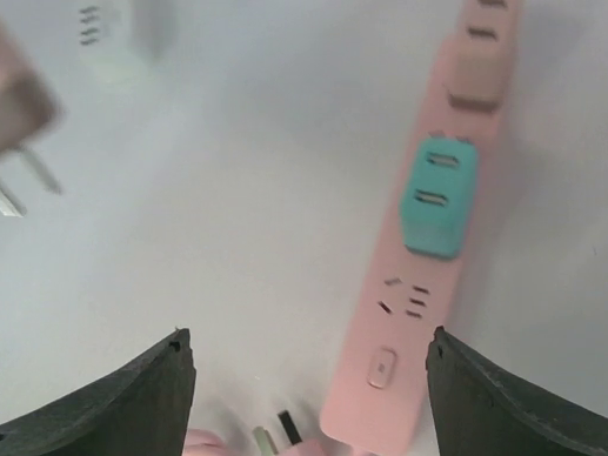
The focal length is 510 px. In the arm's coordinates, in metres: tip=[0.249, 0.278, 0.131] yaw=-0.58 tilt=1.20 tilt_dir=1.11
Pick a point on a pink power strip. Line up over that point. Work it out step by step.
Pink power strip: at (369, 414)
Spot straight below the gripper: (376, 375)
Offset right in the picture ≈ -0.004 m
Offset up in the picture ≈ -0.018 m
Picture right, in the arm's axes = (cos(yaw), sin(yaw)) = (cos(-0.58), sin(-0.58)) = (0.836, -0.548)
Picture up, in the arm's axes = (-sin(yaw), cos(yaw)) = (0.548, 0.836)
Move = offset right × picture right + offset up × picture up = -0.004 × (0.836, -0.548) + (-0.018) × (0.548, 0.836) = (-0.013, -0.013) m
Goal = tip + move = (0.249, 0.278) + (-0.013, -0.013) = (0.236, 0.265) m
Length of the move = √((-0.013)² + (-0.013)²) = 0.018 m
Lined up before moving (within 0.02 m)? 0.018 < 0.02, so yes
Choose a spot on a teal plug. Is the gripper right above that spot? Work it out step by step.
Teal plug: at (435, 205)
Spot straight below the gripper: (376, 375)
Offset right in the picture ≈ 0.036 m
Offset up in the picture ≈ 0.064 m
Picture right, in the arm's axes = (cos(yaw), sin(yaw)) = (cos(-0.58), sin(-0.58)) = (0.836, -0.548)
Picture up, in the arm's axes = (-sin(yaw), cos(yaw)) = (0.548, 0.836)
Move = offset right × picture right + offset up × picture up = 0.036 × (0.836, -0.548) + 0.064 × (0.548, 0.836) = (0.065, 0.034) m
Goal = tip + move = (0.249, 0.278) + (0.065, 0.034) = (0.314, 0.312) m
Length of the move = √(0.065² + 0.034²) = 0.073 m
Lined up (within 0.02 m)? 0.073 ≥ 0.02, so no
